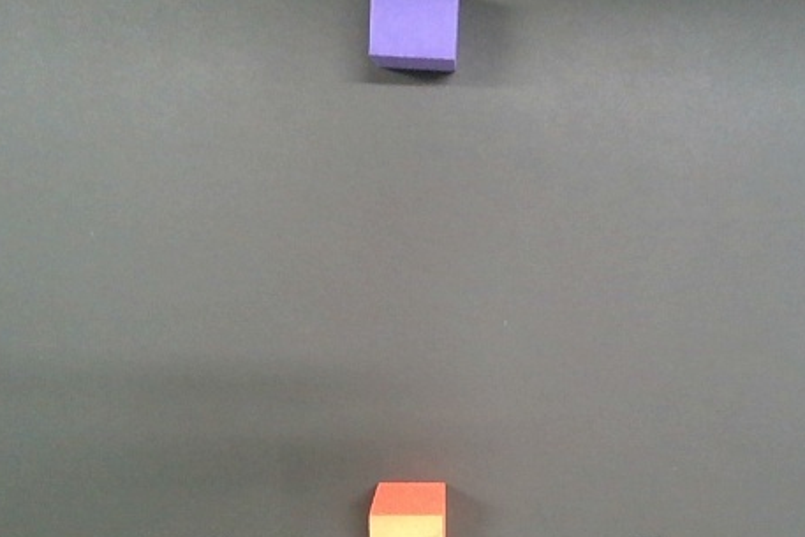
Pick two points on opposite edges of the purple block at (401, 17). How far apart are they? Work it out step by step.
True size ≈ 6.1 cm
Edge pixels: (371, 16), (457, 20)
Size in the image = √((457 - 371)² + (20 - 16)²) = 86 px
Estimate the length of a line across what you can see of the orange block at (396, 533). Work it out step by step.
True size ≈ 6.1 cm
Edge pixels: (370, 533), (444, 533)
Size in the image = 444 - 370 = 74 px
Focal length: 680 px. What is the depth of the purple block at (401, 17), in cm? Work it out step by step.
Depth = focal length · true size / size in the image = 680 · 6.1 / 86 = 48.2 cm
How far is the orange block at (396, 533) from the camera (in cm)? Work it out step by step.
Depth = focal length · true size / size in the image = 680 · 6.1 / 74 = 56.1 cm
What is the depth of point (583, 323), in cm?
58.5
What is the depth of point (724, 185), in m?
0.561
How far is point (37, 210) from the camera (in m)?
0.564
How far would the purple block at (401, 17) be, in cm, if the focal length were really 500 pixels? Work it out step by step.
Depth = focal length · true size / size in the image = 500 · 6.1 / 86 = 35.5 cm
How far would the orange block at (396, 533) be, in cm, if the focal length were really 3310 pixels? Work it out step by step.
Depth = focal length · true size / size in the image = 3310 · 6.1 / 74 = 272.9 cm
